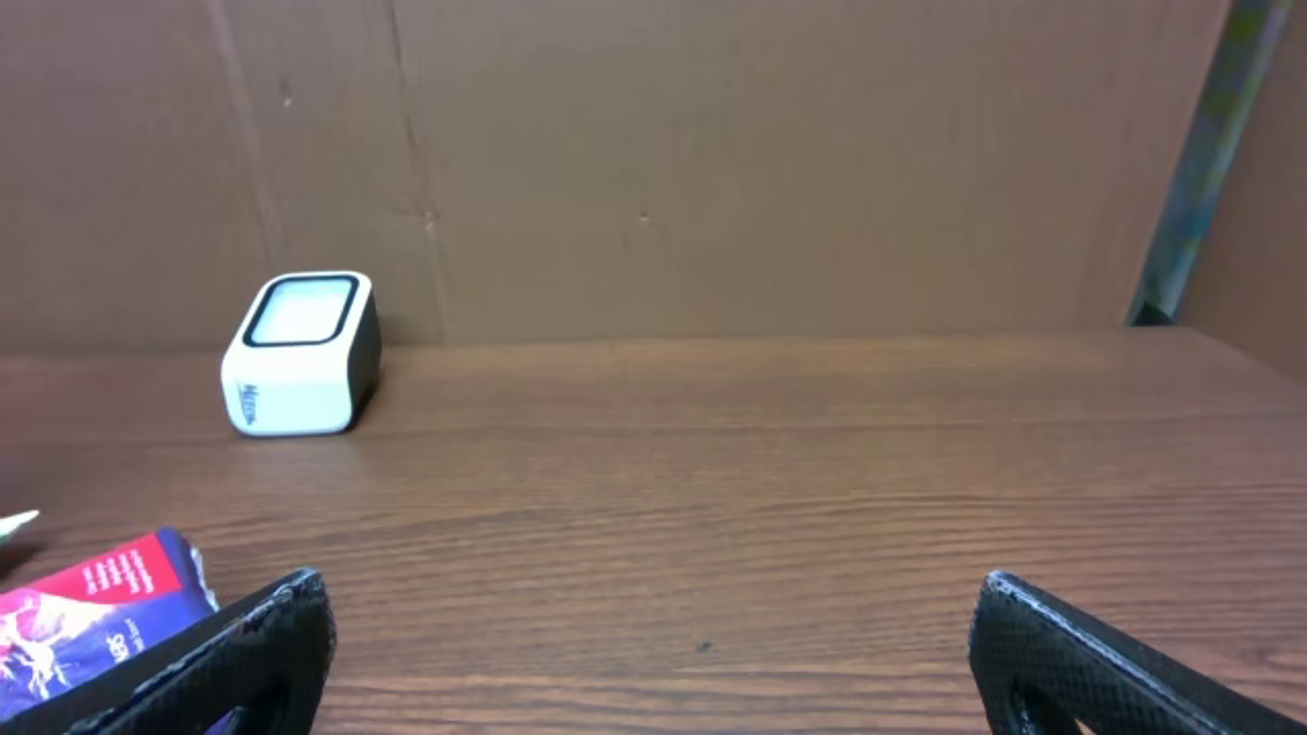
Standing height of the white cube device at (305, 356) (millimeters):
87
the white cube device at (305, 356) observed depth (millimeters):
474
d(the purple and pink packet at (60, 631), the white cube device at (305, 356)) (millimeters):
249
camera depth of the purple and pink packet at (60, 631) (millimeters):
251
